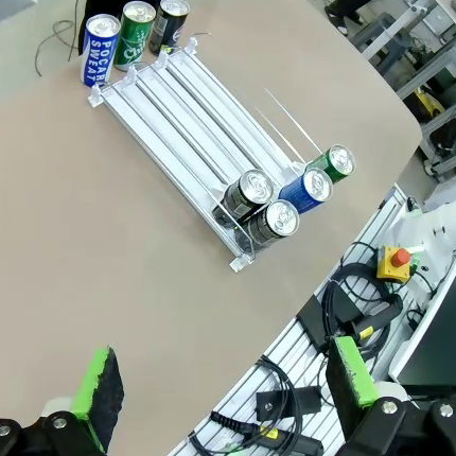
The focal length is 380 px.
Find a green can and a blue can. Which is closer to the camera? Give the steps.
Green can: pixel (337, 161), depth ≈ 55.0 cm
Blue can: pixel (102, 31), depth ≈ 49.8 cm
Depths: 49.8 < 55.0
Answer: blue can
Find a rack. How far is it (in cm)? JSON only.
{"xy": [187, 119], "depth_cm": 64.5}
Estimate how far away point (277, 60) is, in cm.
76.5
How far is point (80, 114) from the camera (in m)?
0.59
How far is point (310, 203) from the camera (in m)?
0.54
